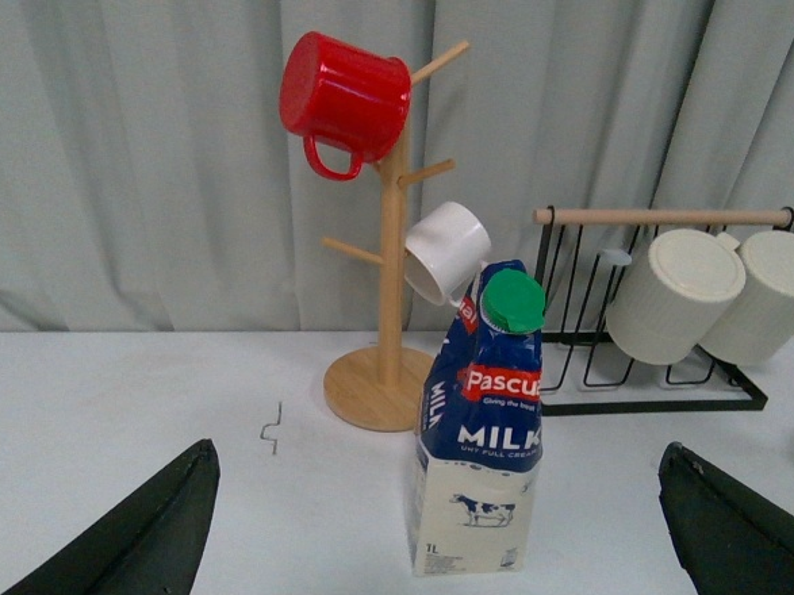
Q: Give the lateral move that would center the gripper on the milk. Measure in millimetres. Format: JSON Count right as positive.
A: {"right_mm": 42}
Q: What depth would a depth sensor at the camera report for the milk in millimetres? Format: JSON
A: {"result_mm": 281}
